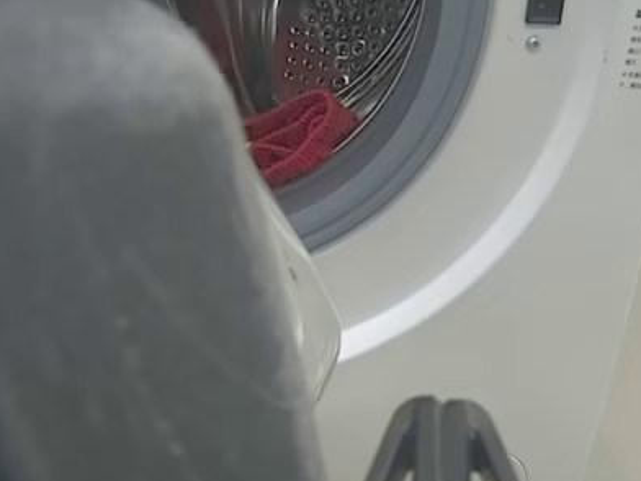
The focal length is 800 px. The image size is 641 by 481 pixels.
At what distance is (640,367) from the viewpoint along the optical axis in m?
0.907

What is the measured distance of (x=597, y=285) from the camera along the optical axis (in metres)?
0.501

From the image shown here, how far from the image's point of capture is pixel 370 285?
498 mm

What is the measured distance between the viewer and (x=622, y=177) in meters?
0.459

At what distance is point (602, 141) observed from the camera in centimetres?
44.8

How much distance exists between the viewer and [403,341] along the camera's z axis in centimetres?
51.3

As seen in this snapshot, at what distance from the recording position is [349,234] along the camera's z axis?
1.577ft
